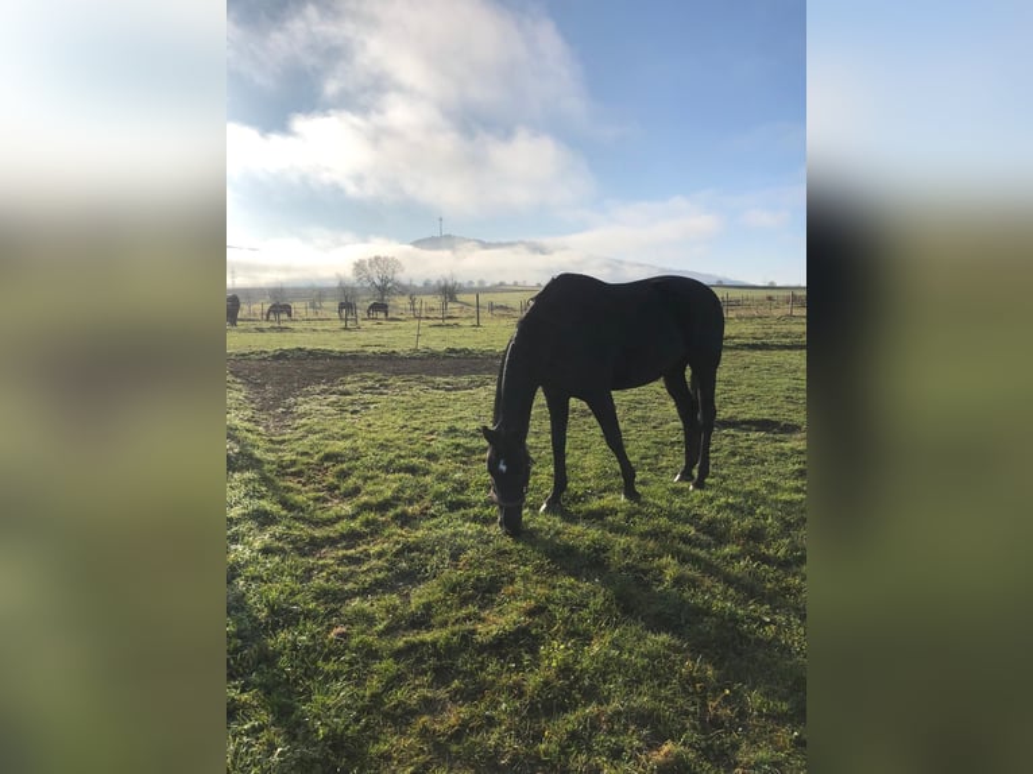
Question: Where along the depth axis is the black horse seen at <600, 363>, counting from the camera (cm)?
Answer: 397.9 cm or so.

